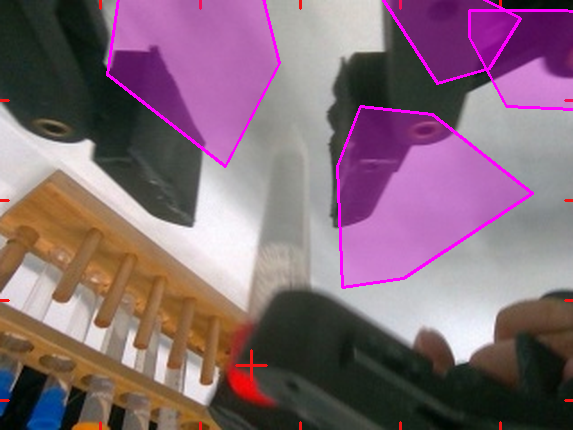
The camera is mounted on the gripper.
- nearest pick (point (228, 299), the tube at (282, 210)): the tube at (282, 210)
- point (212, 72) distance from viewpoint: 215 mm
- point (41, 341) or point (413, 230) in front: point (41, 341)
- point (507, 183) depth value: 257 mm
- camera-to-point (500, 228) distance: 283 mm
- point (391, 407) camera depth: 78 mm
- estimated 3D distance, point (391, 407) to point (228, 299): 276 mm
